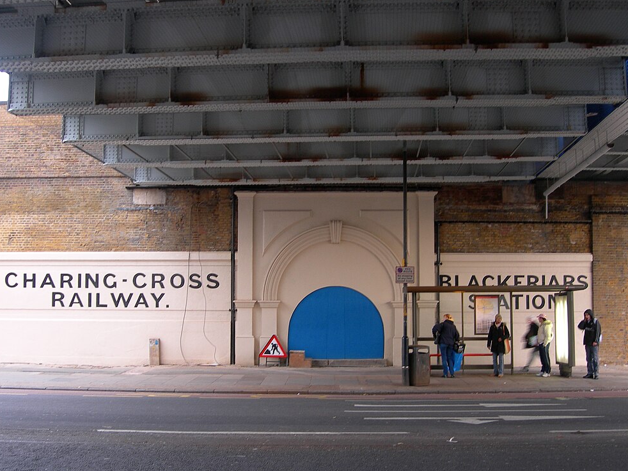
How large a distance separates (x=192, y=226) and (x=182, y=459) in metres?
12.4

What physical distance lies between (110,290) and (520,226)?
519 inches

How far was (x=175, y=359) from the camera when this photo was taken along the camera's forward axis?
62.2ft

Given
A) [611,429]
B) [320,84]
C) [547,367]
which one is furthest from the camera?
[547,367]

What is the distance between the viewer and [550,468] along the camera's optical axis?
720 centimetres

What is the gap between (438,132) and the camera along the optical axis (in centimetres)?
1376

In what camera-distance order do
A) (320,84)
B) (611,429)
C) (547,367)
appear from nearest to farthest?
1. (611,429)
2. (320,84)
3. (547,367)

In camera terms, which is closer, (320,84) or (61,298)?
(320,84)

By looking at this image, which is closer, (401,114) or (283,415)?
(283,415)

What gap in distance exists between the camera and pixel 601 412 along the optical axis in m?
11.2

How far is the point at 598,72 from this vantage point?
11980 mm

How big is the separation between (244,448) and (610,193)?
1587cm

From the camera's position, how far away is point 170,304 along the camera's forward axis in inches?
752

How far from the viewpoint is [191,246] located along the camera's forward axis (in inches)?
759

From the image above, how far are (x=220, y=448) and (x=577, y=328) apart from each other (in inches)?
569

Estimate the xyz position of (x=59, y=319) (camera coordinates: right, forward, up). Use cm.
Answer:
(-812, 1923, -268)

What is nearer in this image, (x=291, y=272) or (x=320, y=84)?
(x=320, y=84)

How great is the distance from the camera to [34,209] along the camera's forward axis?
19503 mm

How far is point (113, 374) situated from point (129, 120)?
7445 millimetres

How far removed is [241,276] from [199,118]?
633 centimetres

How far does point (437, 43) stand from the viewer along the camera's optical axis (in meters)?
10.3

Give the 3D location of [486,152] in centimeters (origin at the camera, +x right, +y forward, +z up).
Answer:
(449, 1578, 216)

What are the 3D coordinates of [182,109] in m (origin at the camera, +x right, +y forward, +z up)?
(-2.68, 12.33, 2.57)
